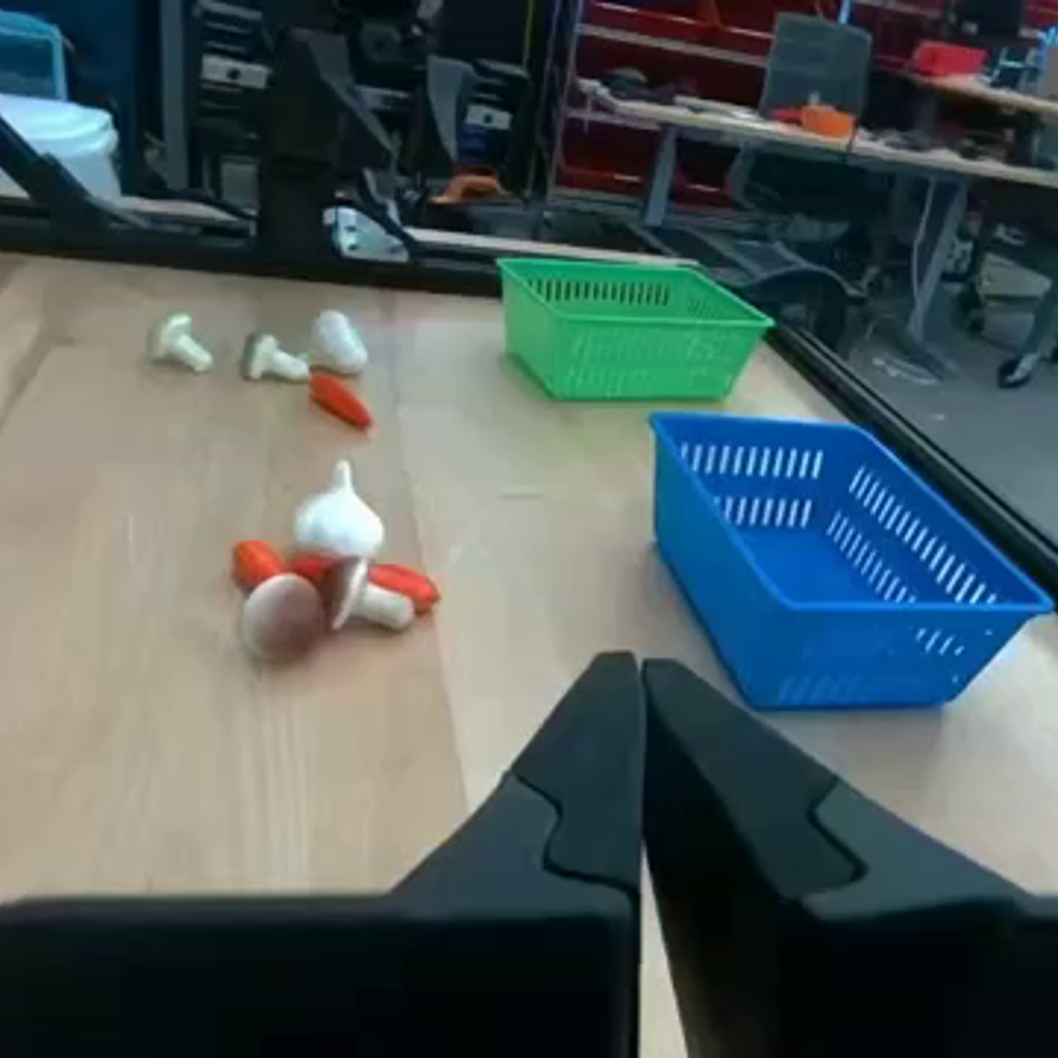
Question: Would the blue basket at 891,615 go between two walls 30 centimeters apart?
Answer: yes

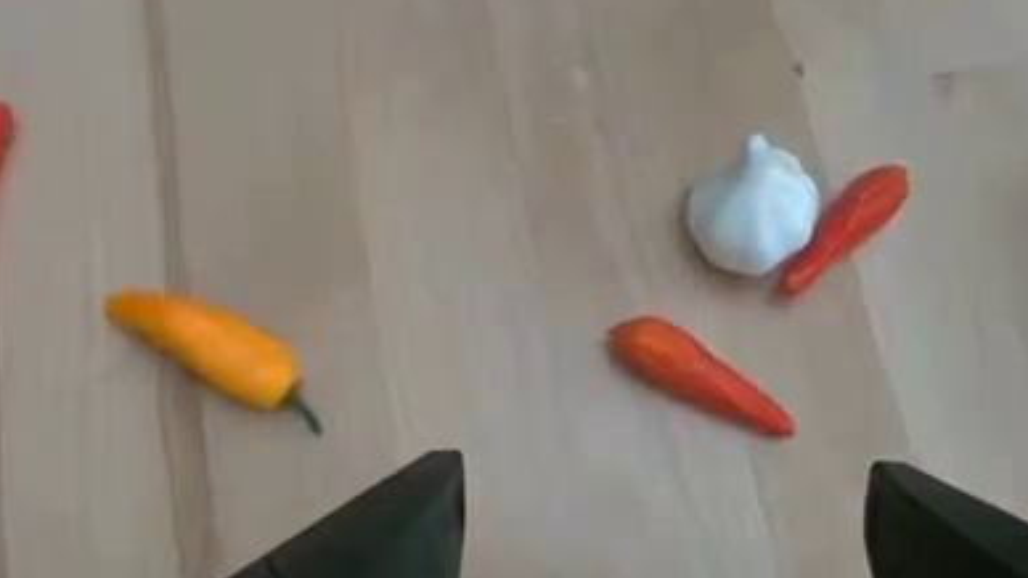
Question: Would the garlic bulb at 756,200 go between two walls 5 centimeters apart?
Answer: yes

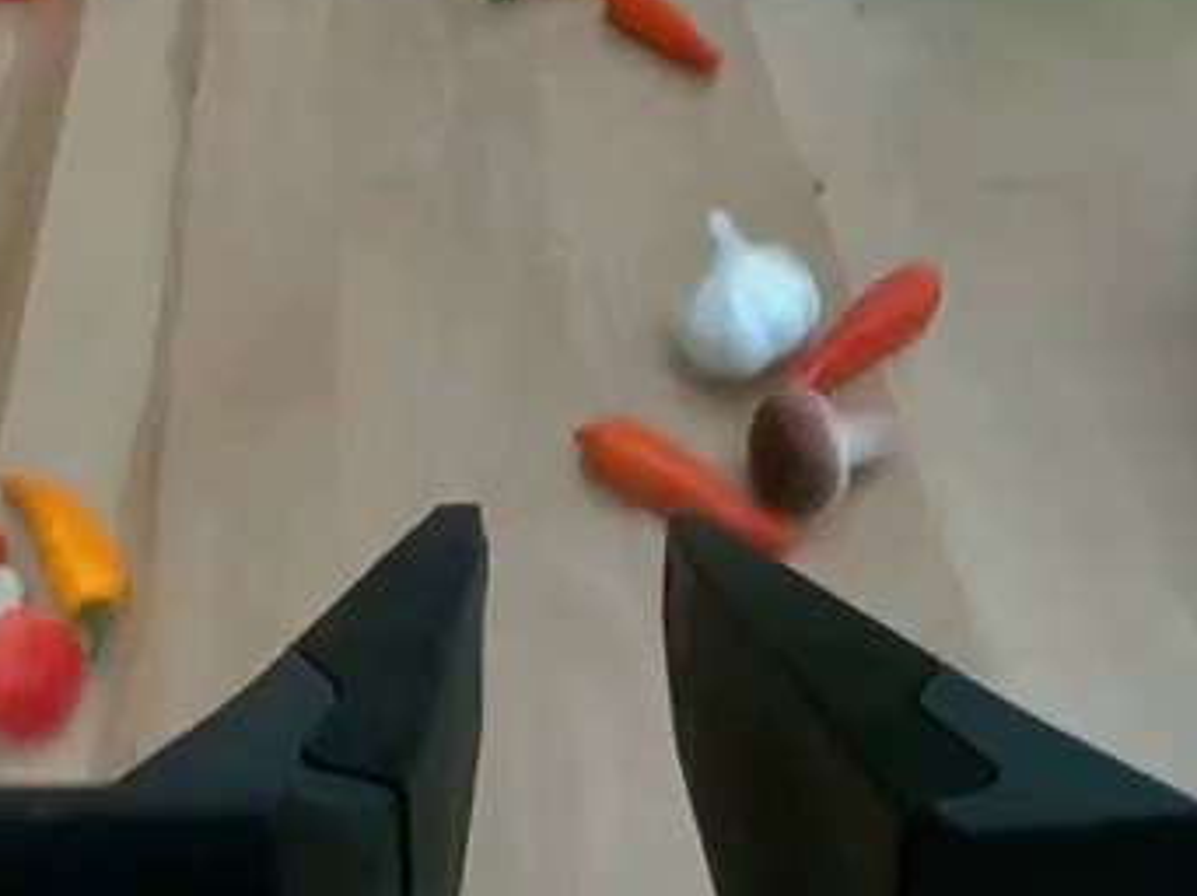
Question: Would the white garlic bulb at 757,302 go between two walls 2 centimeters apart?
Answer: no

